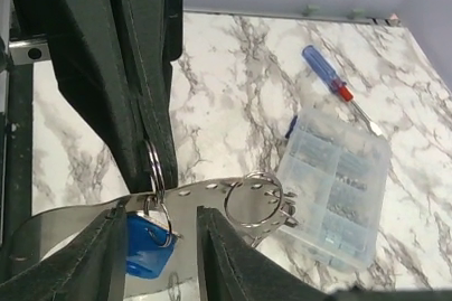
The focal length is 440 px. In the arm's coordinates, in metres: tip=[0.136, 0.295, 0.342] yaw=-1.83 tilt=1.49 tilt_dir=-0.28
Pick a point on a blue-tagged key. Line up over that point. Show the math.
Blue-tagged key: pixel (150, 250)
Going straight down, the gripper lands at: (157, 226)
Offset right in the image ≈ -0.001 m
Offset up in the image ≈ -0.004 m
Image right, in the arm's axes = (cos(yaw), sin(yaw)) = (cos(-1.83), sin(-1.83)) = (-0.256, -0.967)
Image up, in the arm's axes = (-sin(yaw), cos(yaw)) = (0.967, -0.256)
Move = offset right × image right + offset up × image up = -0.001 × (-0.256, -0.967) + (-0.004) × (0.967, -0.256) = (-0.004, 0.002) m
Target = tip + move = (0.136, 0.295) + (-0.004, 0.002) = (0.132, 0.297) m
Length of the move = √((-0.004)² + 0.002²) = 0.004 m
Lined up to begin with (within 0.02 m)? 0.004 < 0.02, so yes
